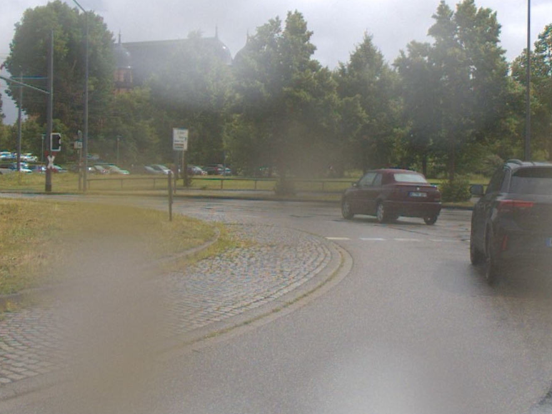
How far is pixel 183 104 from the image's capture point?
6296 cm

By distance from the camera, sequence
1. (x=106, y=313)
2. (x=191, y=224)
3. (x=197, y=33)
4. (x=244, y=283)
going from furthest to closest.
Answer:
(x=197, y=33) > (x=191, y=224) > (x=244, y=283) > (x=106, y=313)

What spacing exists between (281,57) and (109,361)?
155ft

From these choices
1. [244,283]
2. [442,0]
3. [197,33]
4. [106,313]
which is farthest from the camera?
[197,33]

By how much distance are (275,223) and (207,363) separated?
1542 cm

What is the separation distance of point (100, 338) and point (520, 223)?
19.9 ft

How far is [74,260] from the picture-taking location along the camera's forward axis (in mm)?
11997

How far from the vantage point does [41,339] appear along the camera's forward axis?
7.85 m

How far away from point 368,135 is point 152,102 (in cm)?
1668

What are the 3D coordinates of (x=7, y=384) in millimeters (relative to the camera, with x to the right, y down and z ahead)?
(-1687, 1061, 6472)

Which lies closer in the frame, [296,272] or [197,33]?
[296,272]

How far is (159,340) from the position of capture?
7986 millimetres

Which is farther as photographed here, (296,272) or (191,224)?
(191,224)

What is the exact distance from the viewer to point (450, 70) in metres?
45.0

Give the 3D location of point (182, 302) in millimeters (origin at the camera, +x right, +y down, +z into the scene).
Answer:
(-890, 864, 9672)

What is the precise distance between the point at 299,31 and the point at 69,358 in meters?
47.0

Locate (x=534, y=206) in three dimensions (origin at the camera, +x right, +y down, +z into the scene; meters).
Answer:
(3.11, -0.01, 12.11)

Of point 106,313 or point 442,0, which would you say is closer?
point 106,313

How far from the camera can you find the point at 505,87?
44.9 m

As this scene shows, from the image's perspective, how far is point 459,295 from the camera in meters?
11.8

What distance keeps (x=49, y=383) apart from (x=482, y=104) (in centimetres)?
4053

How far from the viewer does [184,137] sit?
55462 millimetres

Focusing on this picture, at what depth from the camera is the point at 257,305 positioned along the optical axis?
32.7 ft
